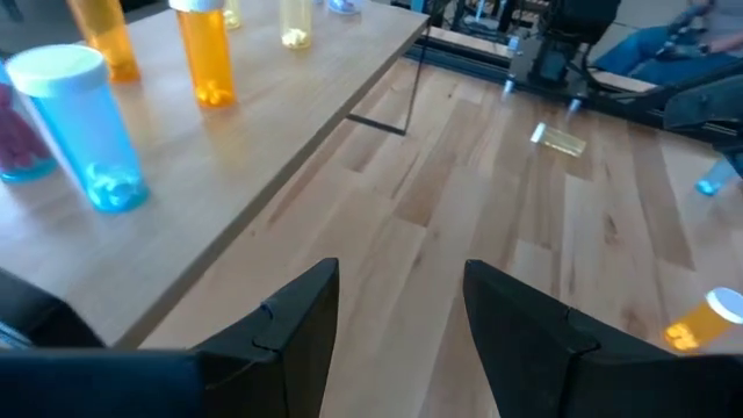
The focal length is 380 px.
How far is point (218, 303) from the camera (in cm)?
30.0
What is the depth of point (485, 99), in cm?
59.4
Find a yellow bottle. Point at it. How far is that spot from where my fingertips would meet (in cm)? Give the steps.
Where the fingertips would meet: pixel (408, 277), depth: about 11.0 cm
Yellow bottle: pixel (295, 23), depth: about 29.3 cm
Ahead = object depth - fingertip depth = 29.3 - 11.0 = 18.3 cm
Right of the fingertips: about -7.1 cm
Down from the fingertips: about -16.6 cm
Distance = sqrt(ahead^2 + right^2 + down^2) = sqrt(18.3^2 + (-7.1)^2 + (-16.6)^2) = 25.7 cm
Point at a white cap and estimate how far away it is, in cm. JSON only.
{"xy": [55, 70], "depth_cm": 12.5}
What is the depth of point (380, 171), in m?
0.44
